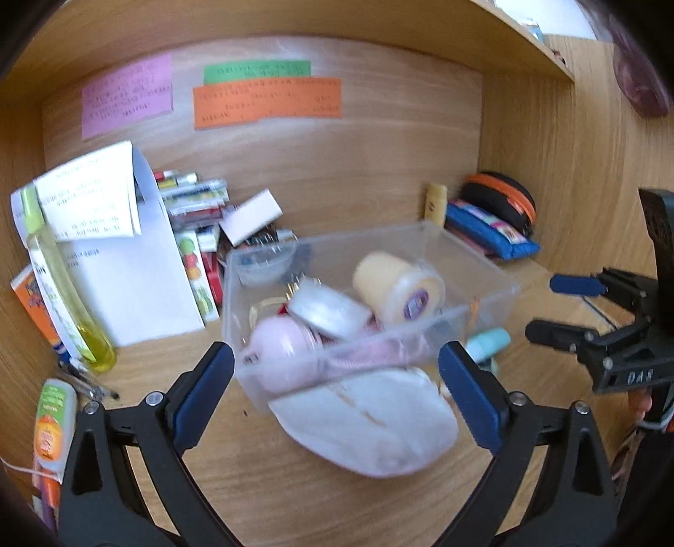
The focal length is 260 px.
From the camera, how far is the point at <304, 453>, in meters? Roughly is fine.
The camera is 0.16 m from the point at <304, 453>.
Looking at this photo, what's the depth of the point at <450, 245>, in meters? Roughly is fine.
Roughly 0.29 m from the viewpoint.
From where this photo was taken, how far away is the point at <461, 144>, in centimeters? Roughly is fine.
Roughly 43 cm.
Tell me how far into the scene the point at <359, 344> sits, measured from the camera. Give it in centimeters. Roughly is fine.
Around 16 cm.
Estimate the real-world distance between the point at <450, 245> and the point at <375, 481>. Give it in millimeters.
262 mm
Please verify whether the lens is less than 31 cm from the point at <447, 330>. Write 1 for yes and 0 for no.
1
